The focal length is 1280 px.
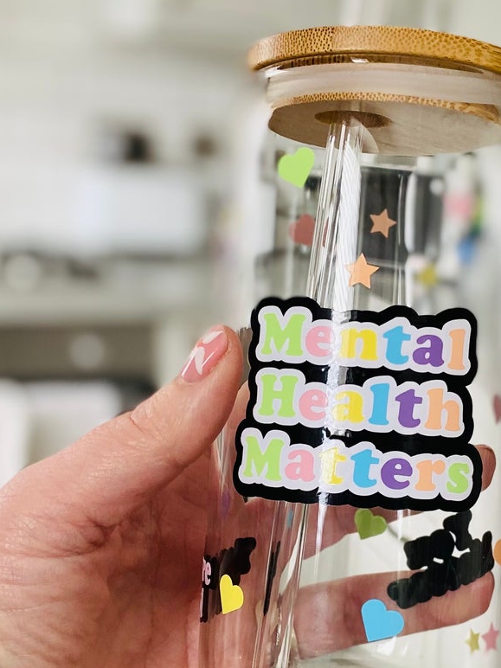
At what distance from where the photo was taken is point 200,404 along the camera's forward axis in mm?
424

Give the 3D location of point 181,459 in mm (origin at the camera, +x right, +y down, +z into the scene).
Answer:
(-24, 43, 444)

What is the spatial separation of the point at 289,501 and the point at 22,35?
267 centimetres

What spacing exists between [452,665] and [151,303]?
6.85 ft

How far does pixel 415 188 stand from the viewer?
405 mm

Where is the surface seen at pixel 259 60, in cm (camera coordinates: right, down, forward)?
(0, -8, 40)

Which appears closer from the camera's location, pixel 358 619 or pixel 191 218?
pixel 358 619

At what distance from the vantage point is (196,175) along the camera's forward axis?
2919mm

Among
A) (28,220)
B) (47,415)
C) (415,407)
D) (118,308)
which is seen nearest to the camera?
(415,407)

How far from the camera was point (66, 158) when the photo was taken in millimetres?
2997

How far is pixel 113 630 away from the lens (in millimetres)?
524

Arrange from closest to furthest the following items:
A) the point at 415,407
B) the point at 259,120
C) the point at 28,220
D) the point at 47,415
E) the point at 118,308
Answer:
the point at 415,407
the point at 259,120
the point at 47,415
the point at 118,308
the point at 28,220

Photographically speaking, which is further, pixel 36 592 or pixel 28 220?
pixel 28 220

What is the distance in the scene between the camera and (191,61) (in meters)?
3.08

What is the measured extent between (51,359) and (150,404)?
2038mm

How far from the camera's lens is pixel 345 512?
0.37 metres

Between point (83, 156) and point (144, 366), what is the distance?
0.70 m

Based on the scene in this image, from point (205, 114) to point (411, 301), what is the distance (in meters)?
2.79

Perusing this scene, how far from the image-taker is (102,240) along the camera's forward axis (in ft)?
9.47

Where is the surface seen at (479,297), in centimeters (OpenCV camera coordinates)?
(10, -2, 55)

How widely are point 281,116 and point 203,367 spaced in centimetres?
9

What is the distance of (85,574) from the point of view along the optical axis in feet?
1.60

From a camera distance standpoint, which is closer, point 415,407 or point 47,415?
point 415,407
